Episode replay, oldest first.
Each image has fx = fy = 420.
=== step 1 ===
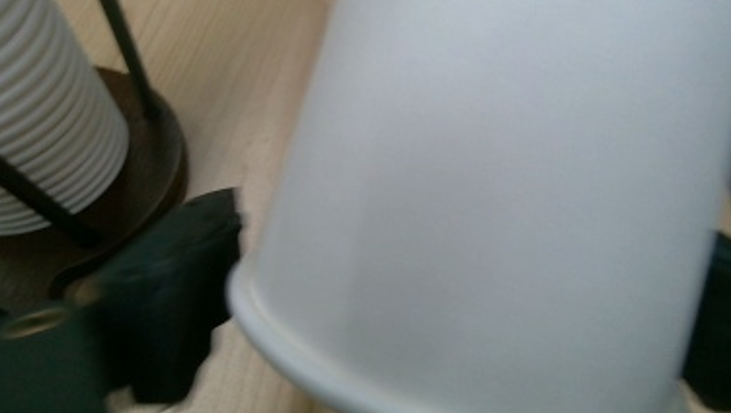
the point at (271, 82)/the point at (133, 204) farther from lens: The point at (271, 82)
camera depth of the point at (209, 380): 156mm
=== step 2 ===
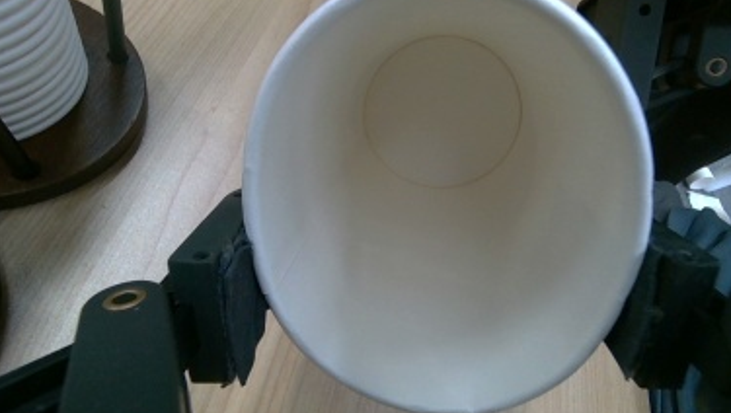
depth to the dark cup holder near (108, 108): 177mm
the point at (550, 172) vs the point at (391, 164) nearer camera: The point at (550, 172)
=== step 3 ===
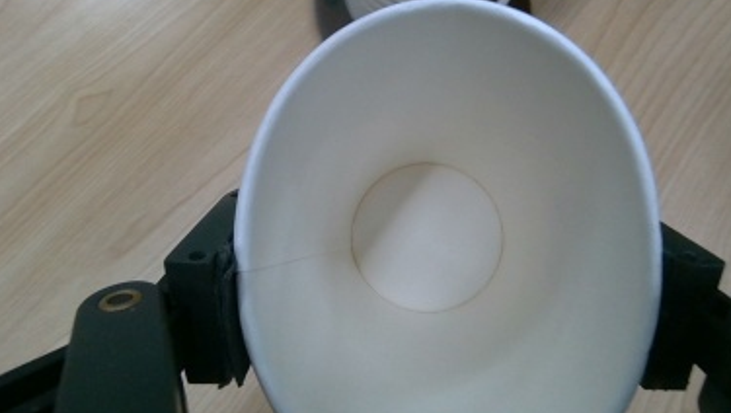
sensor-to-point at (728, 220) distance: 196mm
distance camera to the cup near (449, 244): 128mm
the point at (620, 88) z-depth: 211mm
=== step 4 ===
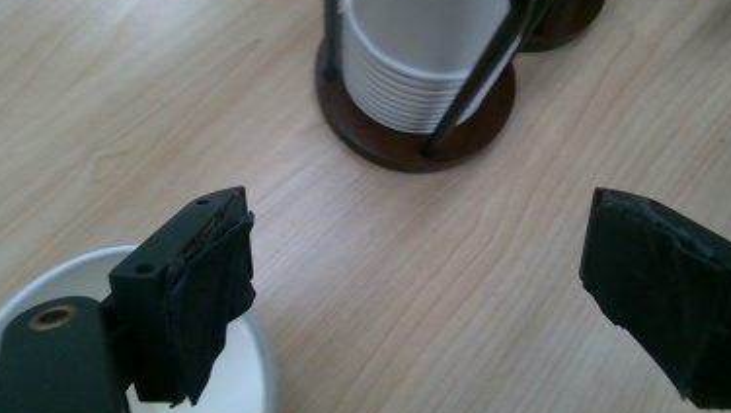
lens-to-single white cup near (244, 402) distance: 170mm
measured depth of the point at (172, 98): 222mm
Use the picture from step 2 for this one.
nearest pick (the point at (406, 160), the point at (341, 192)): The point at (341, 192)
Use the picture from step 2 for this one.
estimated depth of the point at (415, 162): 122mm
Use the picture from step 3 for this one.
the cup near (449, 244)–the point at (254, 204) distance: 71mm
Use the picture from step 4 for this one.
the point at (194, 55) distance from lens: 230mm
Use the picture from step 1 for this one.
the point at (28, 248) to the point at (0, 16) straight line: 86mm
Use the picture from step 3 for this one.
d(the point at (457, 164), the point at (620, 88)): 146mm
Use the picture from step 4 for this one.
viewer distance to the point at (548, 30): 237mm
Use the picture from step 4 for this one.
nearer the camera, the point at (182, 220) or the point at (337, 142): The point at (182, 220)
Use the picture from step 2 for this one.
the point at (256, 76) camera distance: 223mm
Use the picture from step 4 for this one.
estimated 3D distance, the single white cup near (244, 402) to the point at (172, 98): 154mm
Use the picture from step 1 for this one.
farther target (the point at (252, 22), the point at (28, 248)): The point at (252, 22)
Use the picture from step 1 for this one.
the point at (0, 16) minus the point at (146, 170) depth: -68mm
